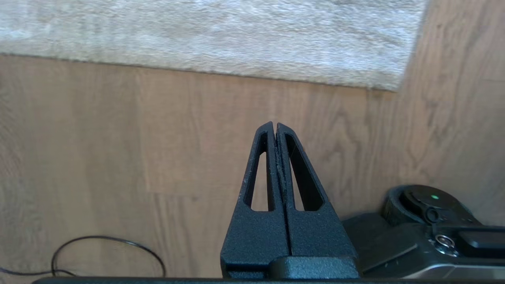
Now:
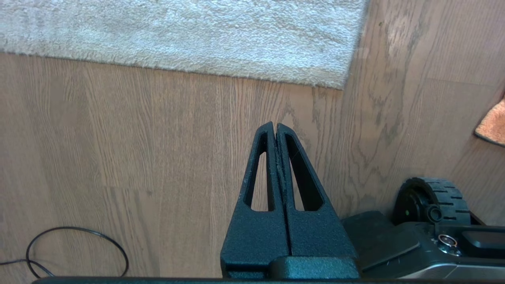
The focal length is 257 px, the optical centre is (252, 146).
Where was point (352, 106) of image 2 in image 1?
[405, 108]
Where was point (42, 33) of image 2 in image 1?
[98, 39]
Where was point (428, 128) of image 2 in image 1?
[480, 129]
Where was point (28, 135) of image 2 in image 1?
[74, 142]
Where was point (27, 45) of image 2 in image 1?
[82, 51]
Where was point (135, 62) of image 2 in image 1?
[191, 67]
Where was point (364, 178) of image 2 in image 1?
[412, 180]
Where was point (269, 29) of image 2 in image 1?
[329, 33]
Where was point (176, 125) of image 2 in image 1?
[227, 130]
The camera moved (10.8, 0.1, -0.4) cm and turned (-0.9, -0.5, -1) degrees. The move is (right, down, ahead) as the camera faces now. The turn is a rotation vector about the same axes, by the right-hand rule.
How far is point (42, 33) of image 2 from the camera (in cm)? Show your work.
Match in image 1: (98, 39)
Lens distortion: small
With the camera's turn undone = (98, 39) rotated by (0.9, 0.5, 1) degrees = (102, 32)
Shift in x = 102 - 42 = 60 px
Pixels from centre = 102 - 252 = -150 px
Depth = (focal length * move right - pixels from centre * move ahead) / shift = (257 * 10.8 - (-150) * (-0.4)) / 60 = (2775.6 - 60) / 60 = 2715.6 / 60 = 45.3 cm
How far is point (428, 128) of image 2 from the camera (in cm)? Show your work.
Match in image 1: (480, 129)
Lens distortion: small
With the camera's turn undone = (480, 129) rotated by (0.9, 0.5, 1) degrees = (485, 129)
Shift in x = 485 - 428 = 57 px
Pixels from centre = 485 - 252 = 233 px
Depth = (focal length * move right - pixels from centre * move ahead) / shift = (257 * 10.8 - 233 * (-0.4)) / 57 = (2775.6 - (-93.2)) / 57 = 2868.8 / 57 = 50.3 cm
